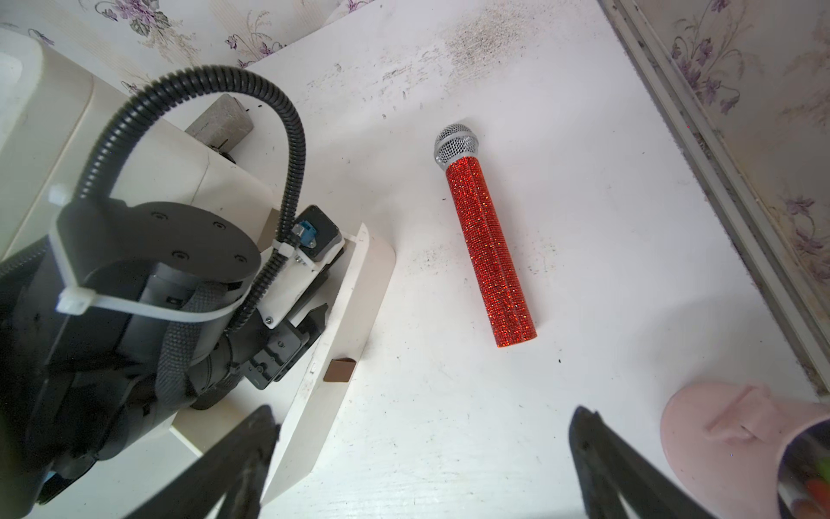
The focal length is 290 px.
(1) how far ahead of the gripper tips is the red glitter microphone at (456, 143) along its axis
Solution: 10.6 inches from the fingertips.
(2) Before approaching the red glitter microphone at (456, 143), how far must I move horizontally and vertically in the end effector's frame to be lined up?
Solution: Move the gripper 1.5 inches right and 2.0 inches up.
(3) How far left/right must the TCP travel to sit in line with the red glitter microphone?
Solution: It's 1.5 inches right.
